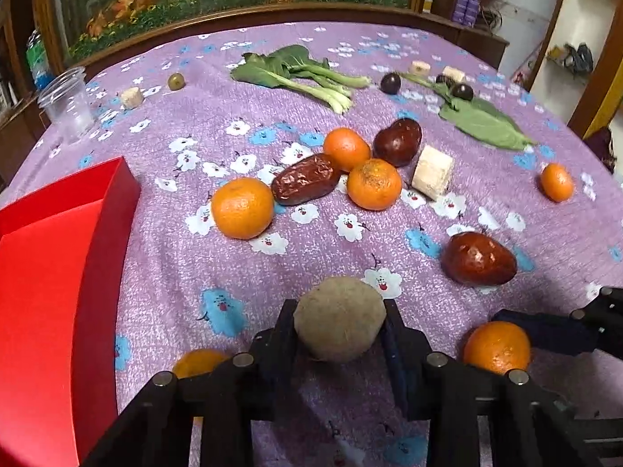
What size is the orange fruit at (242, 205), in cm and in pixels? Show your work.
True size ≈ 3.3 cm
Endpoints: (242, 177), (242, 239)
Apparent size = 239 - 177 = 62 px
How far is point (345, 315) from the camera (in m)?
0.097
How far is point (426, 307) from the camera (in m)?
0.137
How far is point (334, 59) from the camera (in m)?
0.346
